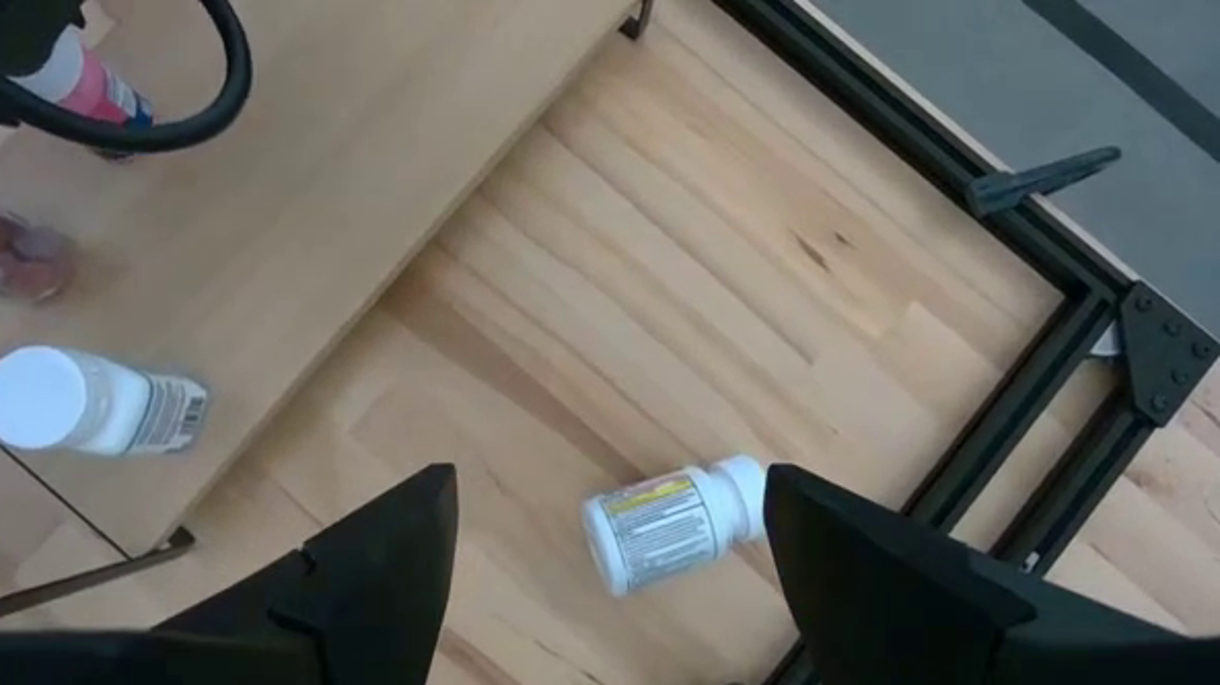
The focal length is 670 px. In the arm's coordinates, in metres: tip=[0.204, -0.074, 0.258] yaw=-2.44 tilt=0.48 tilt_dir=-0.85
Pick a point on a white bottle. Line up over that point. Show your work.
White bottle: pixel (64, 400)
Where the gripper would land: (578, 469)
Offset right in the picture ≈ -0.196 m
Offset up in the picture ≈ 0.025 m
Picture right, in the arm's axes = (cos(yaw), sin(yaw)) = (cos(-2.44), sin(-2.44)) = (-0.764, -0.645)
Picture up, in the arm's axes = (-sin(yaw), cos(yaw)) = (0.645, -0.764)
Move = offset right × picture right + offset up × picture up = -0.196 × (-0.764, -0.645) + 0.025 × (0.645, -0.764) = (0.166, 0.107) m
Goal = tip + move = (0.204, -0.074) + (0.166, 0.107) = (0.370, 0.033) m
Distance to move = √(0.166² + 0.107²) = 0.197 m
Lined up before the move (within 0.02 m)? 0.197 ≥ 0.02, so no
